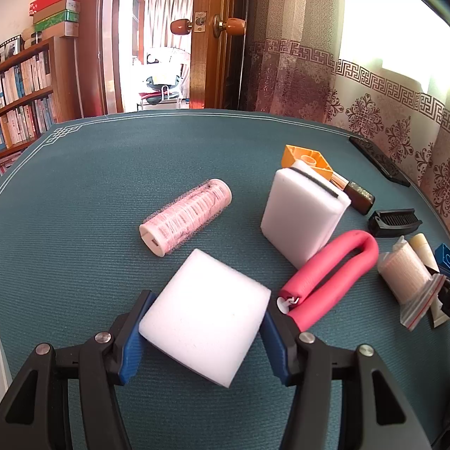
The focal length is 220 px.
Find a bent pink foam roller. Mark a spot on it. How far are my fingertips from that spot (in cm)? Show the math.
Where the fingertips would meet: pixel (204, 297), depth ≈ 13.1 cm
Bent pink foam roller: pixel (172, 224), depth ≈ 13.4 cm
Forward = object depth − fingertip depth = 13.4 − 13.1 = 0.3 cm
Right of the fingertips ≈ -2.0 cm
Down from the fingertips ≈ -4.5 cm
Total distance = √(forward² + right² + down²) = √(0.3² + (-2.0)² + (-4.5)²) = 4.9 cm
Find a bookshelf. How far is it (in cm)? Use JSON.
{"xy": [63, 91], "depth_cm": 67.1}
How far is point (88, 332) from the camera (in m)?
0.105
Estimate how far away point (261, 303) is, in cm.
10.0
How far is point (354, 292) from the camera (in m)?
0.129
